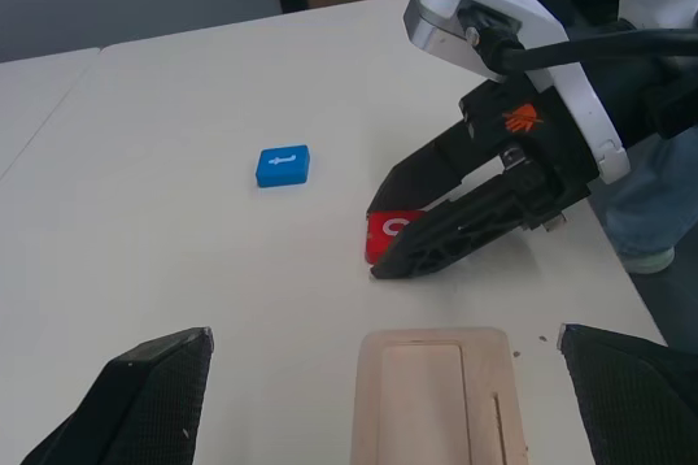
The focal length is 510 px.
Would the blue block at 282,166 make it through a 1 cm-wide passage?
no
